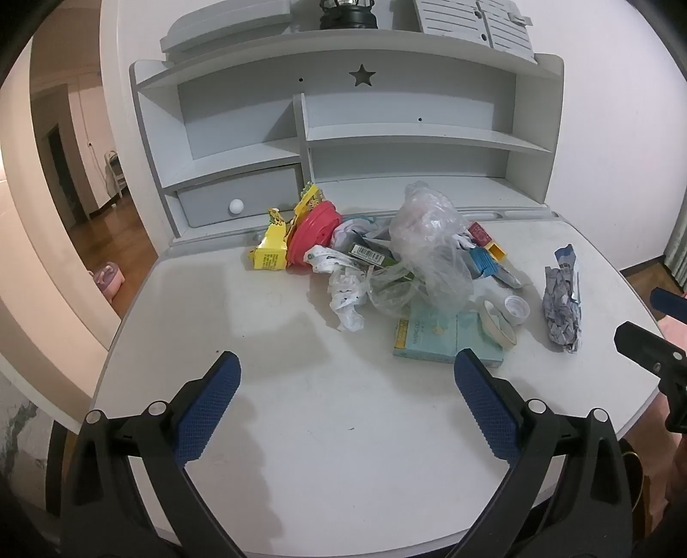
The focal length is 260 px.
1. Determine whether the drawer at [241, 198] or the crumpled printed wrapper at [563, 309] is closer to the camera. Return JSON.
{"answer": "crumpled printed wrapper"}
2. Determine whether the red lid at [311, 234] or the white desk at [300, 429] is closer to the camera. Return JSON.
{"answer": "white desk"}
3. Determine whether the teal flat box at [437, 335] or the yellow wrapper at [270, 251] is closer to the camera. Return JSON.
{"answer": "teal flat box"}
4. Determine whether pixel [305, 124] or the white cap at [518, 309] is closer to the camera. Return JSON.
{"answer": "white cap at [518, 309]"}
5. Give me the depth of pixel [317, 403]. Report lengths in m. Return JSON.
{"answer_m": 0.20}
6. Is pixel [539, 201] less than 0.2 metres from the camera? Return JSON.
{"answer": false}
